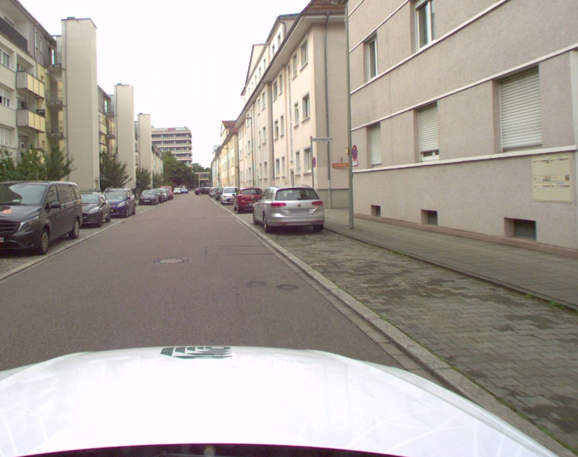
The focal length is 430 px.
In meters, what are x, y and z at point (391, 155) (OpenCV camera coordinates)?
(3.03, -2.30, 14.34)

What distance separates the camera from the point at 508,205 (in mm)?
9655

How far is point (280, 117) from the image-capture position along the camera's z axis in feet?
106

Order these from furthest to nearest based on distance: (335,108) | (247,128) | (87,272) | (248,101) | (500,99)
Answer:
(247,128)
(248,101)
(335,108)
(500,99)
(87,272)

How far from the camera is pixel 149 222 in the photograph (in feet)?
57.9

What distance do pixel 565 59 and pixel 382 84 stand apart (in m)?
7.02

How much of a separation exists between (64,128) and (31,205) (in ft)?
90.5

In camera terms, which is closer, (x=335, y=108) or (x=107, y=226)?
(x=107, y=226)

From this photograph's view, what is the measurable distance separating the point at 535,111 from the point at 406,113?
14.8 feet

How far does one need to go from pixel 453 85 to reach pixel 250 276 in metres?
7.18

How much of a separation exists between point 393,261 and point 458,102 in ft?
15.0

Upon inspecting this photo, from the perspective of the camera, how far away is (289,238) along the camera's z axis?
12.2 m

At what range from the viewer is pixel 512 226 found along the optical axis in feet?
32.3

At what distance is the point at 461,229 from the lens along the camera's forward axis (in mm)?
11206

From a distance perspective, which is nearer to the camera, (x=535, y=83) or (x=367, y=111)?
(x=535, y=83)

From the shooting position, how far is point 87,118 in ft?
109

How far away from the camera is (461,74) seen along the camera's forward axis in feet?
35.0

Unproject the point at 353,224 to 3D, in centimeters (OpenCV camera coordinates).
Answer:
(191, -19, 1489)

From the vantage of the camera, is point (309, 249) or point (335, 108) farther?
point (335, 108)

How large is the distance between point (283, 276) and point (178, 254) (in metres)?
2.96

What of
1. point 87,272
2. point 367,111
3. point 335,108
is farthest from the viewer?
point 335,108

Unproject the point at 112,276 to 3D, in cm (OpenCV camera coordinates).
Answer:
(-300, 83, 688)

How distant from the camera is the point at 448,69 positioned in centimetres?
1112
